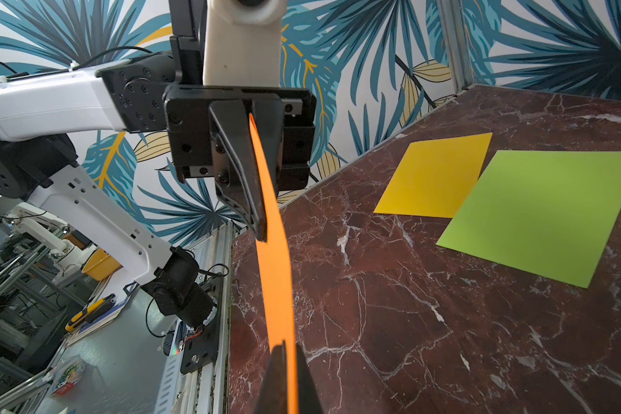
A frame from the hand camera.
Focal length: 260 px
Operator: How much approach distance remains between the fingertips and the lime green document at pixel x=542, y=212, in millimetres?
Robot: ~240 mm
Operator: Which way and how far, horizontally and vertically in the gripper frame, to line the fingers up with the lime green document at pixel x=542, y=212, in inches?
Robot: 12.9 in right; 2.7 in down
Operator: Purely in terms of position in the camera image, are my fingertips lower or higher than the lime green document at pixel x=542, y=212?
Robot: lower
